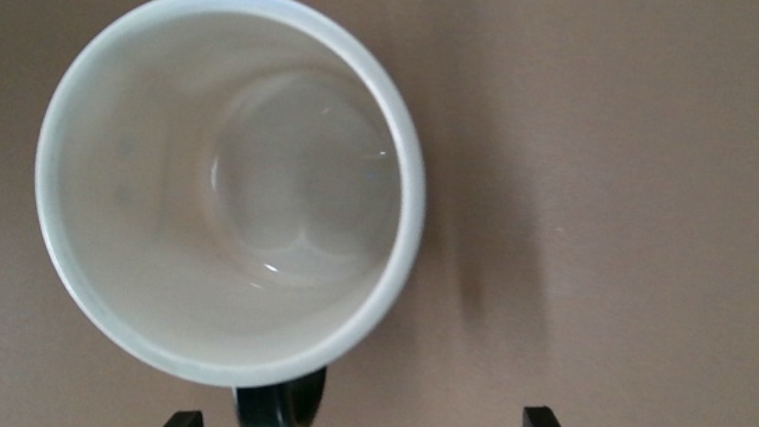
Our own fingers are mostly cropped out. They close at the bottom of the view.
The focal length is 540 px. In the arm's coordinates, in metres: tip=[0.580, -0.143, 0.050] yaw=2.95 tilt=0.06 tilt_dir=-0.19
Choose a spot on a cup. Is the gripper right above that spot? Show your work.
Cup: pixel (232, 183)
Going straight down, the gripper lands at: (381, 350)
Offset right in the image ≈ -0.059 m
Offset up in the image ≈ 0.068 m
Image right, in the arm's axes = (cos(yaw), sin(yaw)) = (cos(2.95), sin(2.95)) = (-0.982, 0.190)
Image up, in the arm's axes = (-sin(yaw), cos(yaw)) = (-0.190, -0.982)
Move = offset right × image right + offset up × image up = -0.059 × (-0.982, 0.190) + 0.068 × (-0.190, -0.982) = (0.045, -0.078) m
Goal = tip + move = (0.580, -0.143) + (0.045, -0.078) = (0.625, -0.221) m
Distance to move = √(0.045² + (-0.078)²) = 0.090 m
Lined up (within 0.02 m)? 0.090 ≥ 0.02, so no
